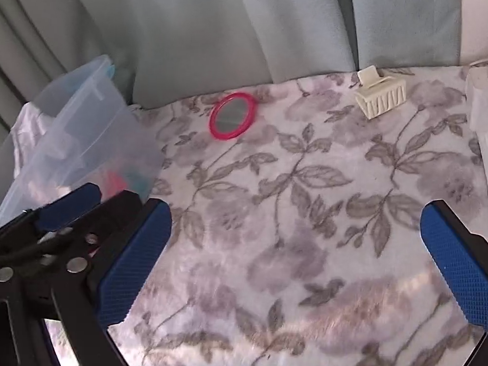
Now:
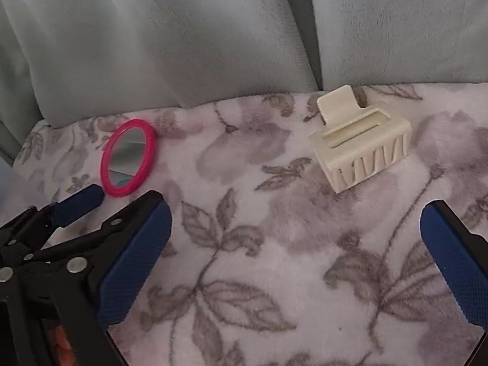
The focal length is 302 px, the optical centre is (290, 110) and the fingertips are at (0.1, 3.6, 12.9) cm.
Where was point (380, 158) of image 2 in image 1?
[390, 99]
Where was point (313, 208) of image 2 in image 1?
[357, 126]
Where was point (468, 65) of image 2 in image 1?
[442, 54]
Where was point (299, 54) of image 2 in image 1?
[346, 48]
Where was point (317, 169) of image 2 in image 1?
[358, 109]
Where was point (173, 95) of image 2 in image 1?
[269, 74]
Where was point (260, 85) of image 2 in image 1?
[324, 68]
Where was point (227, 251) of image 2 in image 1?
[310, 152]
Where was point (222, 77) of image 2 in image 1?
[303, 62]
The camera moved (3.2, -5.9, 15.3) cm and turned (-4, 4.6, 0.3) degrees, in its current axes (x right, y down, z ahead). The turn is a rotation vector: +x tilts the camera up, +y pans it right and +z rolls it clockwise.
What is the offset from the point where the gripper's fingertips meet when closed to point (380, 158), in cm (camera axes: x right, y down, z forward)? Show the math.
Match in image 1: (390, 99)
Lens distortion: small
With the camera's turn undone = (390, 99) rotated by (4, -4.6, -0.3) degrees = (364, 78)
Parallax in y = 78 − 158 = -80 px
Pixels from centre = 78 − 110 = -32 px
Depth = (focal length × move down − pixels from centre × move ahead) ÷ parallax = (302 × (-5.9) − (-32) × 15.3) ÷ (-80) = (-1781.8 − (-489.6)) ÷ (-80) = -1292.2 ÷ (-80) = 16.2 cm
Right of the camera ≈ 5.0 cm
Down from the camera ≈ 2.7 cm
Offset = (right, down, depth) − fingertips = (5.0, 2.7, 16.2) − (0.1, 3.6, 12.9) = (4.9, -0.9, 3.3) cm
If I closed now, would that point be between the fingertips? no
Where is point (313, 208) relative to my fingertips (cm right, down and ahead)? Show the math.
Match in image 1: (357, 126)
Lens distortion: small
With the camera's turn undone = (357, 126) rotated by (4, -4.6, -0.3) degrees = (332, 105)
Parallax in y = 105 − 208 = -103 px
Pixels from centre = 105 − 110 = -5 px
Depth = (focal length × move down − pixels from centre × move ahead) ÷ parallax = (302 × (-5.9) − (-5) × 15.3) ÷ (-103) = (-1781.8 − (-76.5)) ÷ (-103) = -1705.3 ÷ (-103) = 16.6 cm
Right of the camera ≈ 1.3 cm
Down from the camera ≈ 5.5 cm
Offset = (right, down, depth) − fingertips = (1.3, 5.5, 16.6) − (0.1, 3.6, 12.9) = (1.2, 1.9, 3.7) cm
If I closed now, would that point be between the fingertips? no
